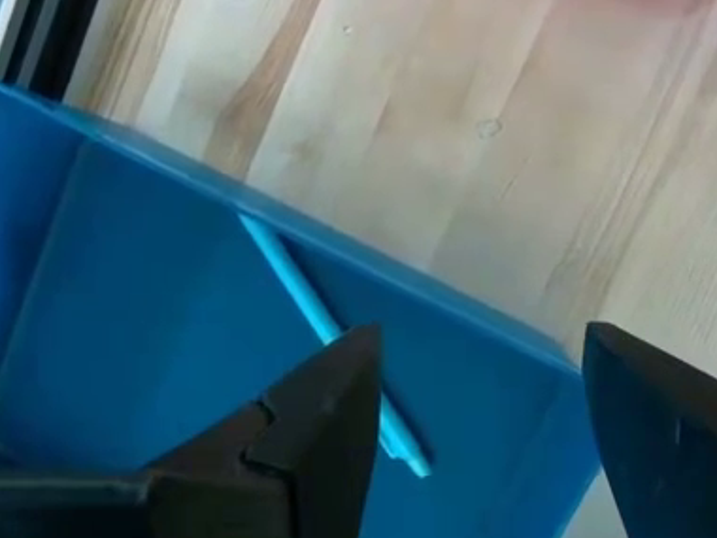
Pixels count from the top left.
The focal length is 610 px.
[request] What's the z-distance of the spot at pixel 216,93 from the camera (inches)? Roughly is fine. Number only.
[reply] 11
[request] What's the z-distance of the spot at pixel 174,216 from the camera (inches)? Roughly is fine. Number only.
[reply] 11
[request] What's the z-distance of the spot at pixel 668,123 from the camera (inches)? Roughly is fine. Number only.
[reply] 9
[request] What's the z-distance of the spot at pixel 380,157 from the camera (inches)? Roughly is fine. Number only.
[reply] 10
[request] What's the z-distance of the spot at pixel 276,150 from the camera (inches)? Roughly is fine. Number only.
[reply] 10
